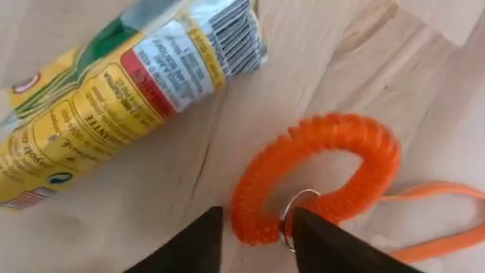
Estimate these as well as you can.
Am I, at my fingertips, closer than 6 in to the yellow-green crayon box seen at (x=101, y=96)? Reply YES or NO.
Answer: YES.
